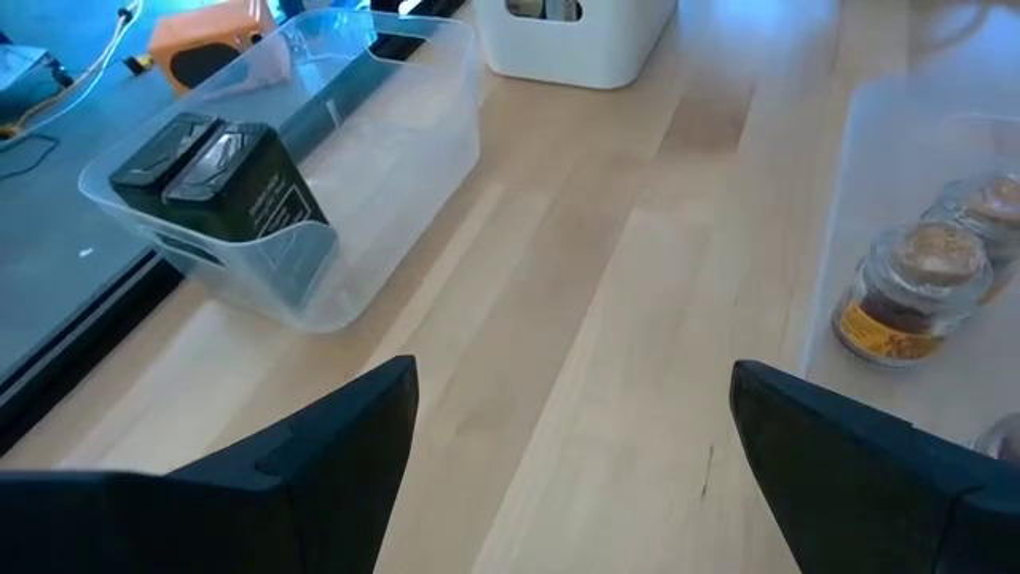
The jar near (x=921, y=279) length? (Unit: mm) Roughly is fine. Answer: 64 mm
